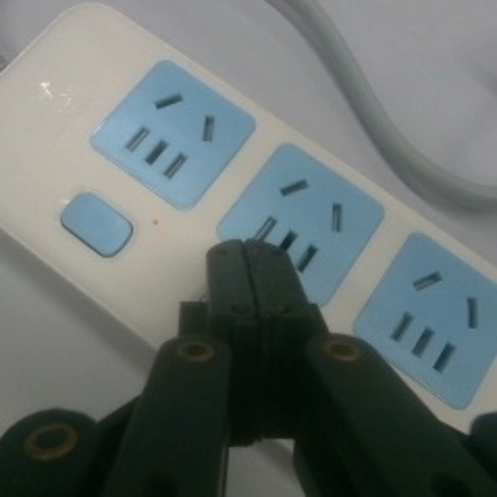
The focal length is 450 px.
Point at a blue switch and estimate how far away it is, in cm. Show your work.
Pixel: (98, 225)
Endpoints: (69, 202), (123, 244)
Apparent size = sqrt((123 - 69)^2 + (244 - 202)^2) = 68 px
True size: about 1.8 cm
Distance = focal length * true size / apparent size = 450 * 1.8 / 68 = 11.9 cm
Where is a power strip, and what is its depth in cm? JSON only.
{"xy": [77, 144], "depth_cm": 12.2}
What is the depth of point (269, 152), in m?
0.124
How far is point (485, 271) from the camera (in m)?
0.120
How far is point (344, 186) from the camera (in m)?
0.123
